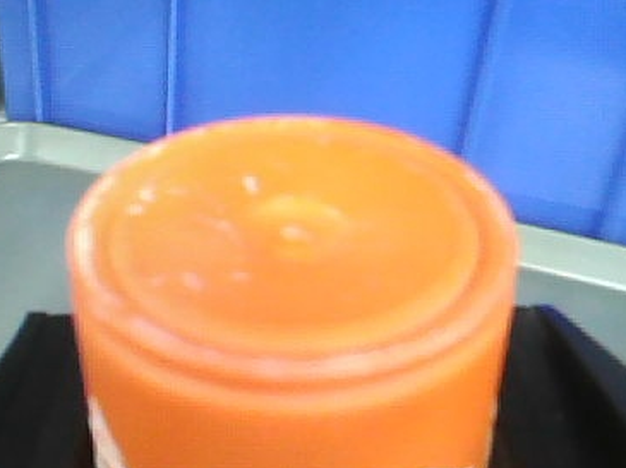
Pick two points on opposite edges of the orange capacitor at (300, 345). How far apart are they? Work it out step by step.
Physical size ≈ 4.1 cm
Edges: (78, 345), (508, 345)
Size in pixels = 508 - 78 = 430 px
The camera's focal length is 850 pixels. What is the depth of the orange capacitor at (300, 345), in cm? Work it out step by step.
Depth = focal length * physical size / size in pixels = 850 * 4.1 / 430 = 8.1 cm
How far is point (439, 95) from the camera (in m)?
0.367
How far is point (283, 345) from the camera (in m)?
0.073
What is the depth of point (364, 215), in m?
0.087
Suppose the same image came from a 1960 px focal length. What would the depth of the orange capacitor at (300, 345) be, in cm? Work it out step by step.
Depth = focal length * physical size / size in pixels = 1960 * 4.1 / 430 = 18.7 cm
